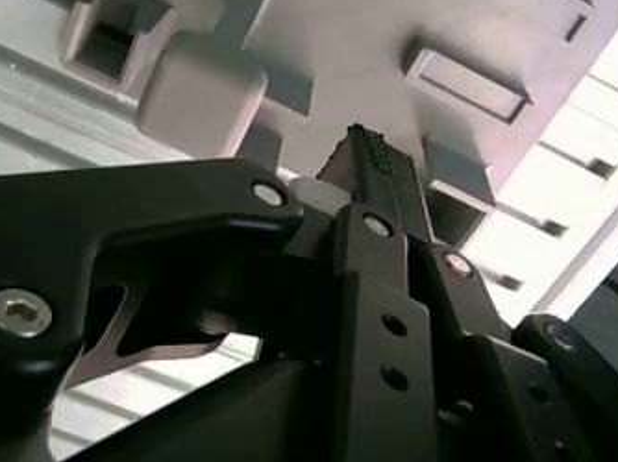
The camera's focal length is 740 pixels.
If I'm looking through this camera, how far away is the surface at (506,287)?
The surface at (506,287) appears at a camera distance of 40.0 centimeters.
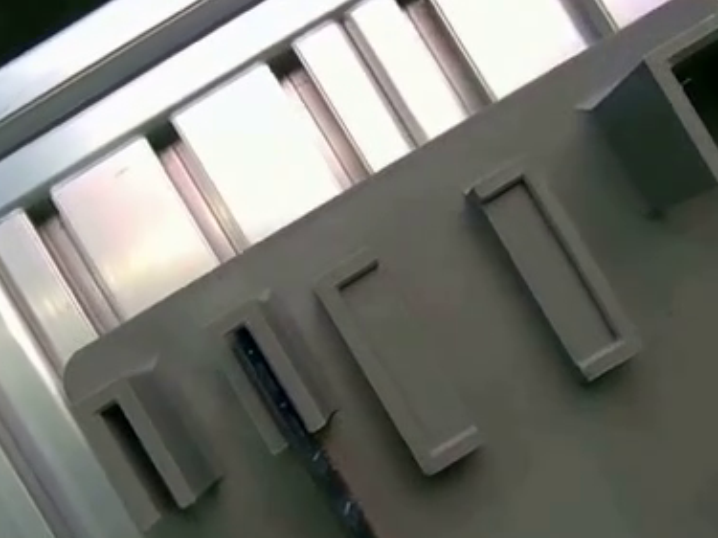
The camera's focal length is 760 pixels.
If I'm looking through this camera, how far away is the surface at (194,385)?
The surface at (194,385) appears at a camera distance of 20.2 centimeters.
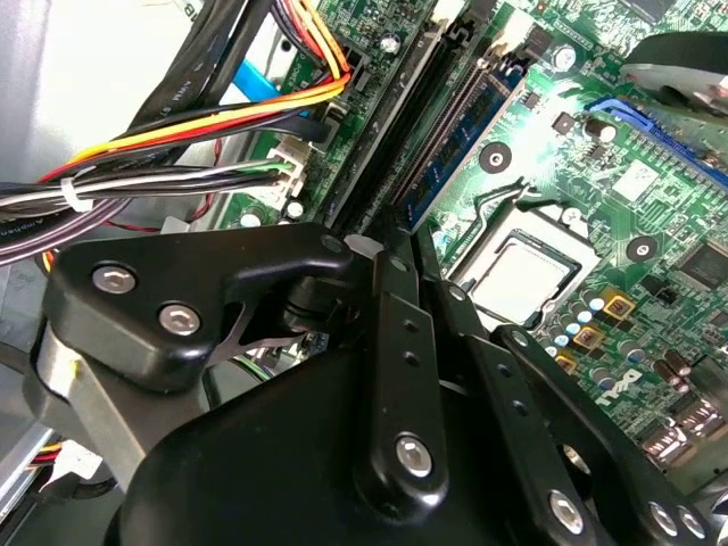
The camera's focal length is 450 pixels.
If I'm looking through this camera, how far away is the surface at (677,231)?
The surface at (677,231) appears at a camera distance of 18.0 centimeters.
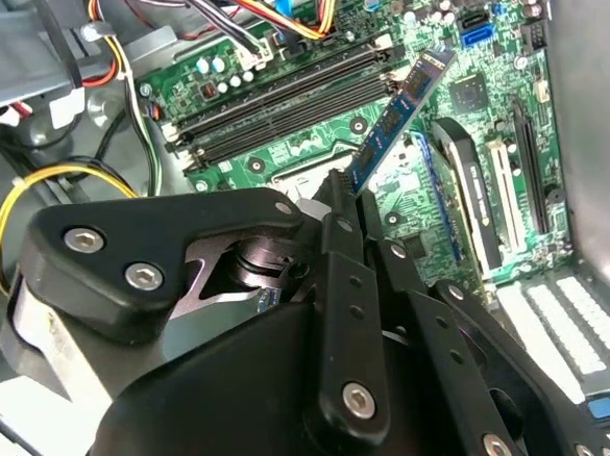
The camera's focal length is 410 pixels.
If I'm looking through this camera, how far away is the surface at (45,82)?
The surface at (45,82) appears at a camera distance of 18.5 centimeters.
